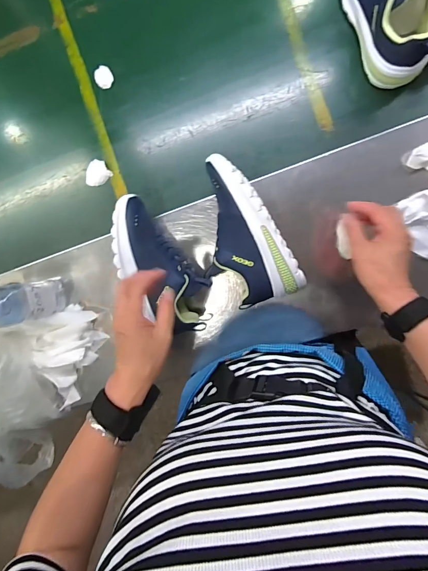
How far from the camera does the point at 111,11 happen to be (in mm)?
499

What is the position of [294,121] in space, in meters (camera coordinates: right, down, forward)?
(0.127, -0.262, 0.512)

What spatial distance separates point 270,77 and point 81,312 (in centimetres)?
49.2

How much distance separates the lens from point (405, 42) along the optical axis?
40.5cm

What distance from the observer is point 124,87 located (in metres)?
0.525

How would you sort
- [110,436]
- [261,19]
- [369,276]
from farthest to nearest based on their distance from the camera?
[261,19] > [369,276] > [110,436]

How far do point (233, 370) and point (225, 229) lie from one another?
7.45 inches

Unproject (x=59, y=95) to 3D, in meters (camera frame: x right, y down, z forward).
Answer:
(-0.399, -0.492, 0.796)

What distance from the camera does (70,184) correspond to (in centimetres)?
56.6

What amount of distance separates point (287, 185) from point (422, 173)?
190mm

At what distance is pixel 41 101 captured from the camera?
76.6 centimetres

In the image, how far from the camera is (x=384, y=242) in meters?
0.381

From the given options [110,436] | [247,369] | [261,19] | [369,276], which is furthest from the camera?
[261,19]

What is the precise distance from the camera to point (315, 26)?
18.65 inches

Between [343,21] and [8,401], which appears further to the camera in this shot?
[8,401]

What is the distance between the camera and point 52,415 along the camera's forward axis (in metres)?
0.591

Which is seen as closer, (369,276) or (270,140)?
(369,276)

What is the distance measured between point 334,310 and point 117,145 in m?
0.534

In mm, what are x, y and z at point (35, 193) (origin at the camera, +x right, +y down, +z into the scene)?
(-321, -166, 567)

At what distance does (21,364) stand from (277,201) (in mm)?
489

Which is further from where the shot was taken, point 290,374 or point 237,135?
point 237,135

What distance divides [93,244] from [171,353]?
10.21 inches

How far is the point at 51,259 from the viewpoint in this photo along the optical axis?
580mm
